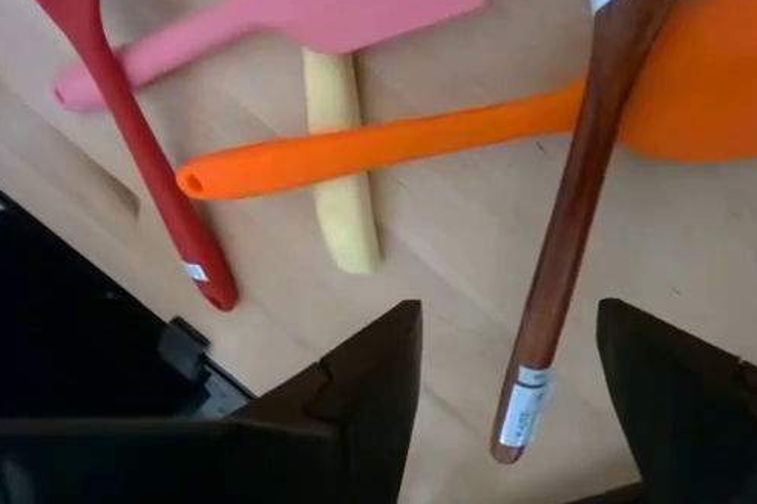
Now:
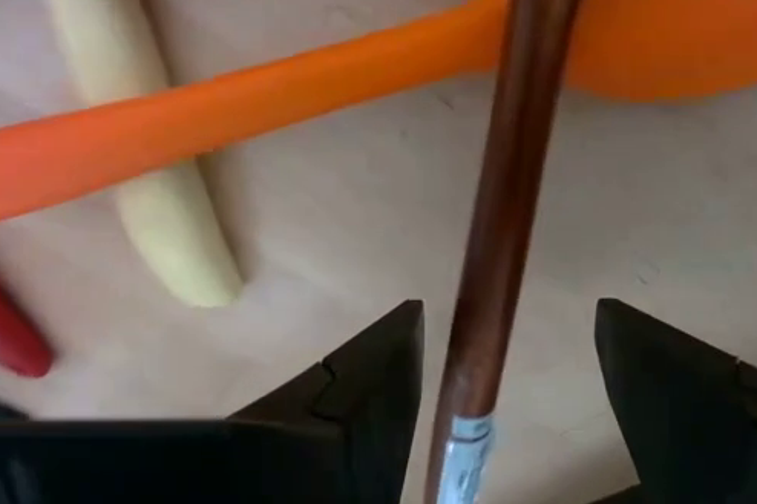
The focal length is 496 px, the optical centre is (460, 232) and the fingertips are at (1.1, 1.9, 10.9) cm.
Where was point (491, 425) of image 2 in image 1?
[547, 377]
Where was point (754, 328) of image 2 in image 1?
out of view
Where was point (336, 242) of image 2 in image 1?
[451, 237]
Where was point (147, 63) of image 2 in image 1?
[351, 111]
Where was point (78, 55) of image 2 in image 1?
[314, 103]
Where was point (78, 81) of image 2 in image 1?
[310, 119]
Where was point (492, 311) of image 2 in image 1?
[555, 291]
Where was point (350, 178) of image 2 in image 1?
[468, 193]
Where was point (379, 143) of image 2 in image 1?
[491, 171]
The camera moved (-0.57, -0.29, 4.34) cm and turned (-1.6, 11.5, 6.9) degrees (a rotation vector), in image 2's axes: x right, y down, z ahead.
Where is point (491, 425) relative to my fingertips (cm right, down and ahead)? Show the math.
In image 1: (547, 377)
Lens distortion: small
Corrected for the turn = (547, 377) rotated by (1.6, -11.5, -6.9) degrees = (462, 354)
Shift in y = 354 - 425 = -71 px
Pixels from centre = 354 - 232 = 122 px
Depth = (focal length × move down - pixels from centre × move ahead) / shift = (496 × (-0.29) - 122 × 4.34) / (-71) = (-143.84 - 529.48) / (-71) = -673.32 / (-71) = 9.5 cm
Right of the camera = (x - centre x) × depth / focal length = (491 - 460) × 9.5 / 496 = 0.6 cm
Down from the camera = (y - centre y) × depth / focal length = (425 - 232) × 9.5 / 496 = 3.7 cm
From the fingertips = (right, down, depth) - fingertips = (0.6, 3.7, 9.5) - (1.1, 1.9, 10.9) = (-0.5, 1.8, -1.4) cm
Between the fingers? maybe
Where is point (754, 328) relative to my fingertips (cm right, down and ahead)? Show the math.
In image 1: out of view, so can't triangulate
Depth by eye ≈ 11.0 cm
Right of the camera = (x - centre x) × depth / focal length = (754 - 460) × 11.0 / 496 = 6.5 cm
Down from the camera = (y - centre y) × depth / focal length = (328 - 232) × 11.0 / 496 = 2.1 cm
From the fingertips = (right, down, depth) - fingertips = (6.5, 2.1, 11.0) - (1.1, 1.9, 10.9) = (5.4, 0.2, 0.1) cm
Between the fingers? no
